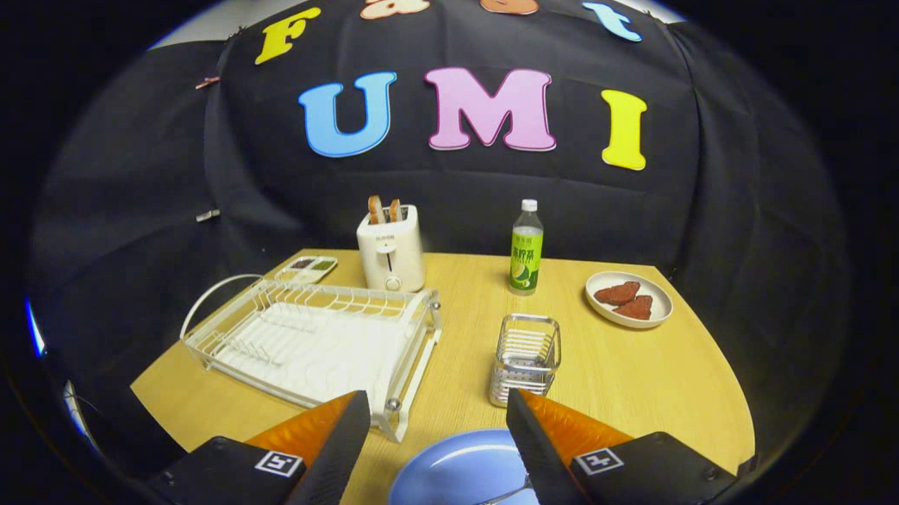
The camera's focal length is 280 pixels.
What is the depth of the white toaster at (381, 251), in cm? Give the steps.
Real size ≈ 11.8 cm
Opposite edges: (360, 254), (420, 246)
Apparent size = √((420 − 360)² + (254 − 246)²) = 61 px
Distance = focal length × real size ÷ apparent size = 280 × 11.8 ÷ 61 = 54.2 cm
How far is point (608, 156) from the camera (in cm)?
63.6
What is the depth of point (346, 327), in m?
0.49
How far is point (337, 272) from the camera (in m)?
0.70
